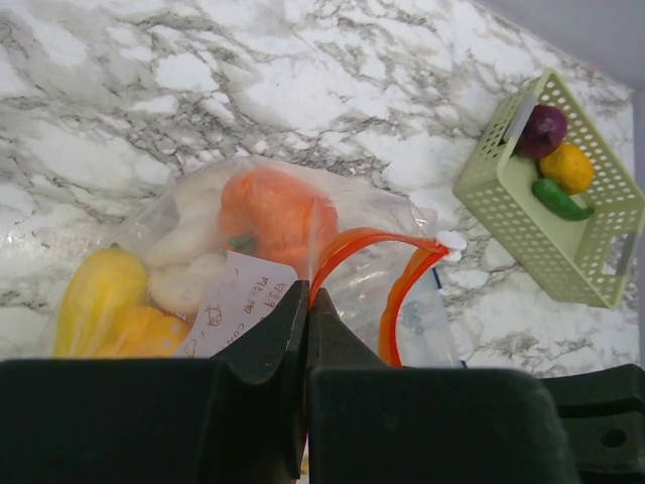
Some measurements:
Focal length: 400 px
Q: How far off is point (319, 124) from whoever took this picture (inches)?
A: About 17.6 in
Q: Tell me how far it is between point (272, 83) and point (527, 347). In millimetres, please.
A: About 508 mm
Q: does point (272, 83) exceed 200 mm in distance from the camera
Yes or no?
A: Yes
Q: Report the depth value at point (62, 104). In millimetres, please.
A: About 331 mm
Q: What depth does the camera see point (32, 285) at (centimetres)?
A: About 31.2 cm
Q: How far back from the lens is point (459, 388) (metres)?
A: About 0.031 m
